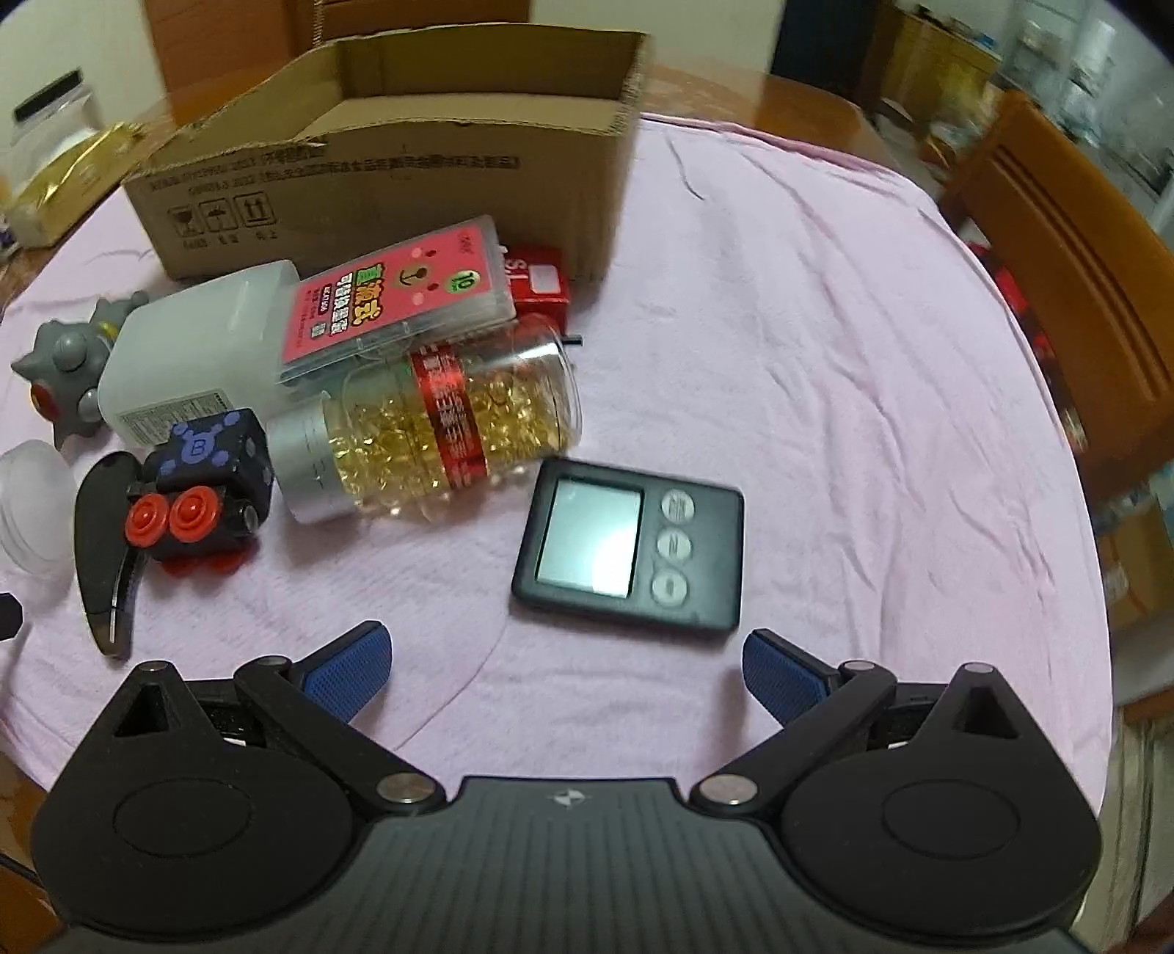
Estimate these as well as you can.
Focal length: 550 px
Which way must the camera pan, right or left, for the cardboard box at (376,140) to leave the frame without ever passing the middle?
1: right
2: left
1
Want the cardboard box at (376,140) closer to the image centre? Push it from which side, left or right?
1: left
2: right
1
